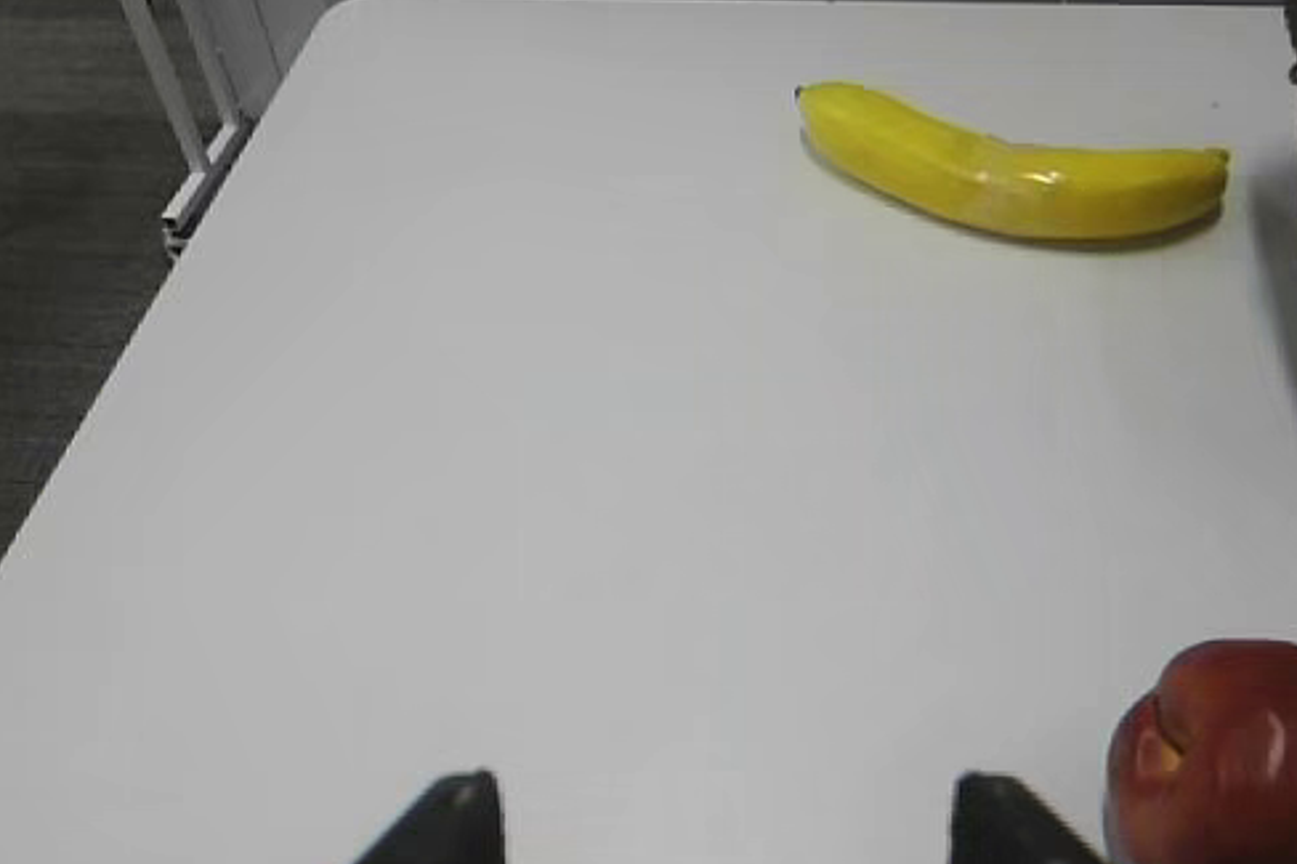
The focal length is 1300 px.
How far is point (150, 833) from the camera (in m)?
0.369
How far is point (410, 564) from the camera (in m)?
0.421
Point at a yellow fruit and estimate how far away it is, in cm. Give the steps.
Pixel: (963, 174)
Opposite edges: (809, 138), (1212, 209)
Size in the image = sqrt((1212 - 809)^2 + (209 - 138)^2) = 409 px
True size: about 15.7 cm
Depth = focal length * true size / size in the image = 1300 * 15.7 / 409 = 49.9 cm
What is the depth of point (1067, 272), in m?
0.489
